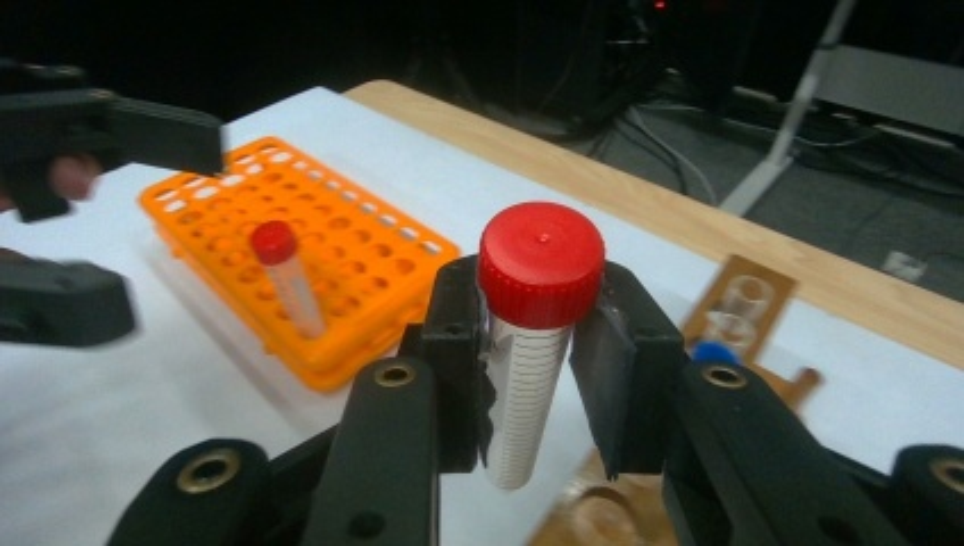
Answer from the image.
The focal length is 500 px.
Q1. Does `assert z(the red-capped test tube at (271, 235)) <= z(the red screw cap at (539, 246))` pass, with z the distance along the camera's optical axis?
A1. no

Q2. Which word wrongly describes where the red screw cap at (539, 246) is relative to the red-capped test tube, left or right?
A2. left

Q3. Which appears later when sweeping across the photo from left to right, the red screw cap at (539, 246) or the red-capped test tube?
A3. the red screw cap

